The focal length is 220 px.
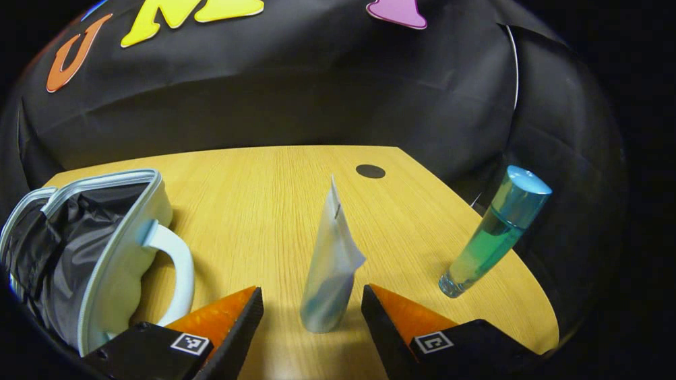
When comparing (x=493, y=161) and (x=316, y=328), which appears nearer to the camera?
(x=316, y=328)

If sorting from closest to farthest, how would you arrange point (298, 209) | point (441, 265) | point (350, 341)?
point (350, 341) → point (441, 265) → point (298, 209)

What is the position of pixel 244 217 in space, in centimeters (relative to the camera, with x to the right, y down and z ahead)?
(-11.2, 3.8, 23.9)

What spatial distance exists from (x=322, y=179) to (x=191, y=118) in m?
0.31

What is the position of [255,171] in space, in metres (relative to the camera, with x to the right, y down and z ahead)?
(-0.138, -0.037, 0.339)

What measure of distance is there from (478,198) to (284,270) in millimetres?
669

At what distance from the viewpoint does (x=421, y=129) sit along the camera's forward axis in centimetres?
49.2

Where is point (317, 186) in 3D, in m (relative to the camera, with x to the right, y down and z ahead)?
(-0.031, -0.006, 0.318)

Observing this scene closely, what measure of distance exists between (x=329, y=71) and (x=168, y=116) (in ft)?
1.16

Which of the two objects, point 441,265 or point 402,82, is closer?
point 441,265

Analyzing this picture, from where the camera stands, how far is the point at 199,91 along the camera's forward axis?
0.32 meters

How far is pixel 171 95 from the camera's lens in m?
0.29

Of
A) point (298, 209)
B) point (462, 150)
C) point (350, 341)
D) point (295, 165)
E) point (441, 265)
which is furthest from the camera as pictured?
point (462, 150)

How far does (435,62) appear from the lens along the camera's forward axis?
386 millimetres

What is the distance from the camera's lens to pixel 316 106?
409 mm

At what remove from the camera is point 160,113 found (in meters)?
0.31

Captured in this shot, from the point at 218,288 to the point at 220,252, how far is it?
4.8 centimetres

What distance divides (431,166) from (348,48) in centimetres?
41.3

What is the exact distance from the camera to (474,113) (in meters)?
0.49

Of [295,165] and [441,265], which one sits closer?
[441,265]

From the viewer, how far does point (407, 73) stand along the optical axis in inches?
15.59

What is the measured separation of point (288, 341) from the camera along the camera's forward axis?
12.1 cm

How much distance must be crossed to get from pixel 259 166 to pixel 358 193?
0.591ft
